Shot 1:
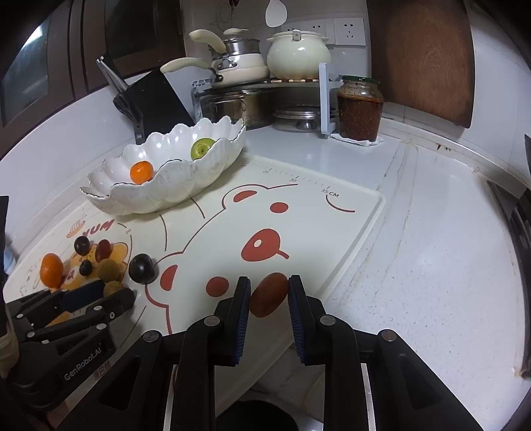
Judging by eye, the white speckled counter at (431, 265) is 14.7 cm from the camera.
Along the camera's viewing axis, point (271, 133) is 46.4 cm out.
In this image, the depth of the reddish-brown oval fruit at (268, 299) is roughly 11.3 cm.
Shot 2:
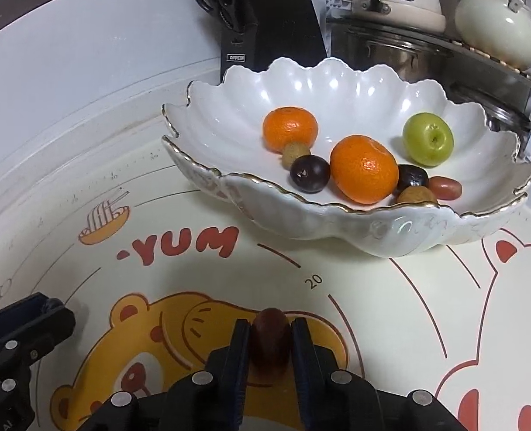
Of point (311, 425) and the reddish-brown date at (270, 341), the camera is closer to point (311, 425).
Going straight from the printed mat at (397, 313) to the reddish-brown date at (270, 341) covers 7.3 cm.
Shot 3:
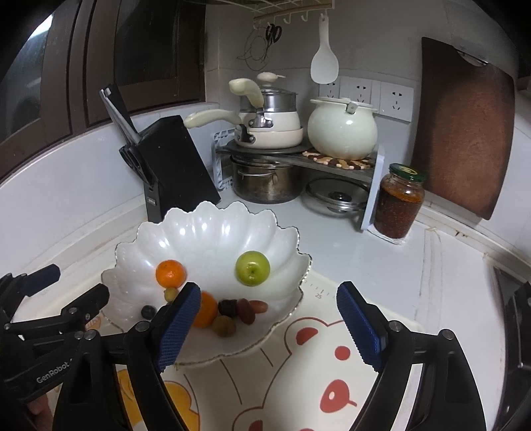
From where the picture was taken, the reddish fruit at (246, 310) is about 22.7 cm away.
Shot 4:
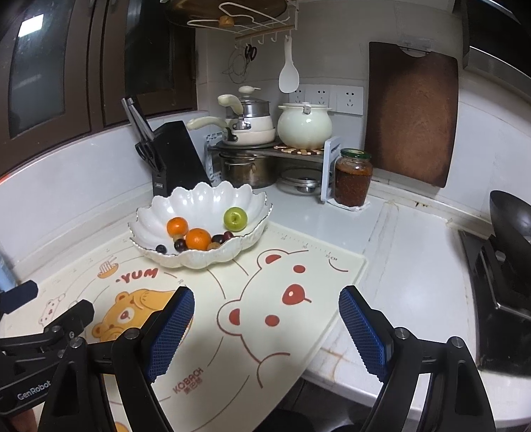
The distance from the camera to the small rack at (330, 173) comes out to 53.1 cm.
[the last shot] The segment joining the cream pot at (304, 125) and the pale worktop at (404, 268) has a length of 42.3 cm.
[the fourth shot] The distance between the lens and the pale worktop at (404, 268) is 34.2 cm.
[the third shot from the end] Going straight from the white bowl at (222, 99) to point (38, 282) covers 23.4 cm.
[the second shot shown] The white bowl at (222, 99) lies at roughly 24.6 cm from the camera.
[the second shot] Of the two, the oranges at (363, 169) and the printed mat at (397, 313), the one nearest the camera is the printed mat.
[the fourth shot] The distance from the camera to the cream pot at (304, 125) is 54.2 cm.
